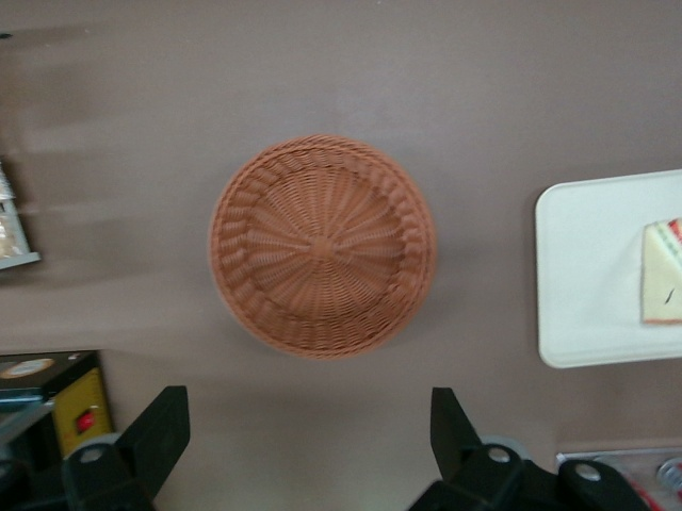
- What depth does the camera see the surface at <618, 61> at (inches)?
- Estimated at 21in.
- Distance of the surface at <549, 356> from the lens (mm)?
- That's 601mm.
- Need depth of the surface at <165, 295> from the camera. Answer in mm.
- It's roughly 612mm from the lens.
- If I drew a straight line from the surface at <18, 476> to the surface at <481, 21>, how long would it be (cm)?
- It comes to 61cm.
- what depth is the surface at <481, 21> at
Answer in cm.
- Maybe 52cm.
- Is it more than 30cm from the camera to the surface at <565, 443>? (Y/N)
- Y
